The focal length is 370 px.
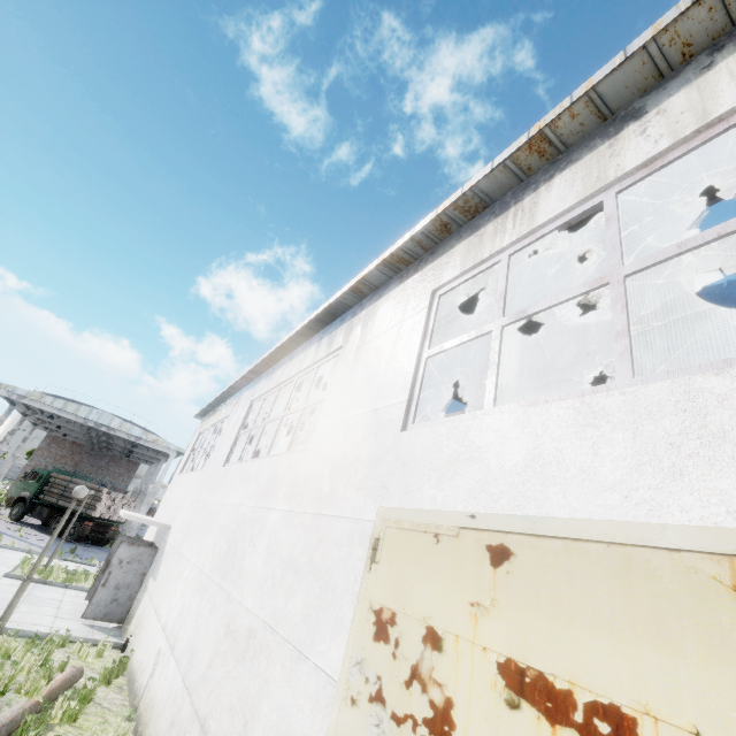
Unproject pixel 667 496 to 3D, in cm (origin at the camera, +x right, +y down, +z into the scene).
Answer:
(156, 67, 191)

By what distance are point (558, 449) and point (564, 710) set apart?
1.38 metres

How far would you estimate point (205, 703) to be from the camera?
488cm

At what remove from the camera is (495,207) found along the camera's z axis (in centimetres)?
474

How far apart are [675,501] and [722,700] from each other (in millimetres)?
779

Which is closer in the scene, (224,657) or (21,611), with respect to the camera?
(224,657)

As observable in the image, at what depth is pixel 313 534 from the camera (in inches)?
183

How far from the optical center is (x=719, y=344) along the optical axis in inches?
263

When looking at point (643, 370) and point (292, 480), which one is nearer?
point (292, 480)

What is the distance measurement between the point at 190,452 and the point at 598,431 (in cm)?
1817

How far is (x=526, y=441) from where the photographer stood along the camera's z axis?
2.76 metres

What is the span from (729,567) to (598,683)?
814mm

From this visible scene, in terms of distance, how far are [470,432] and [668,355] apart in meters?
6.47

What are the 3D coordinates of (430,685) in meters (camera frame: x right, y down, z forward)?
(0.41, 2.10, 2.44)

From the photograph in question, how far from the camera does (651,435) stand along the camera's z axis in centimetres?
210

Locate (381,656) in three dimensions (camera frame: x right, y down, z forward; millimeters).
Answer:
(103, 2248, 2871)

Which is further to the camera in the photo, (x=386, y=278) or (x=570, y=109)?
(x=386, y=278)

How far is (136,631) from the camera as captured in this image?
9.64 meters

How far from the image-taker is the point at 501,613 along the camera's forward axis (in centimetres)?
228

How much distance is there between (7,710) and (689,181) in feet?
41.1

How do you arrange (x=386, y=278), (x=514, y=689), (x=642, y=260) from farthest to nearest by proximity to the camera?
1. (x=386, y=278)
2. (x=642, y=260)
3. (x=514, y=689)

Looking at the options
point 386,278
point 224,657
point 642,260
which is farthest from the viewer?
point 386,278

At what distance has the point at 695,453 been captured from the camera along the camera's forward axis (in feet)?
6.24
